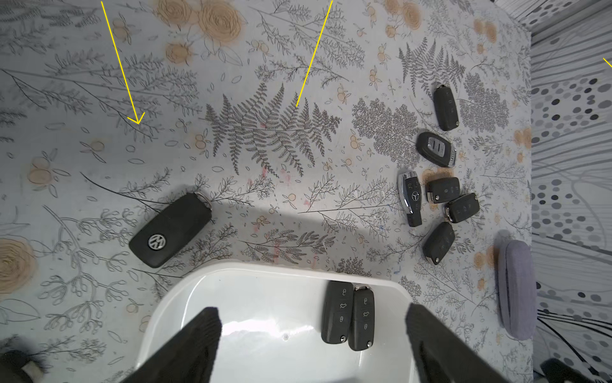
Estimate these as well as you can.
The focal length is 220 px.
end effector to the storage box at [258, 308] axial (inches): 3.4
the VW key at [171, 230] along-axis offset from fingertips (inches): 3.6
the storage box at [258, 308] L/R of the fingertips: left
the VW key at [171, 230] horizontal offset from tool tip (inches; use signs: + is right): -4.8
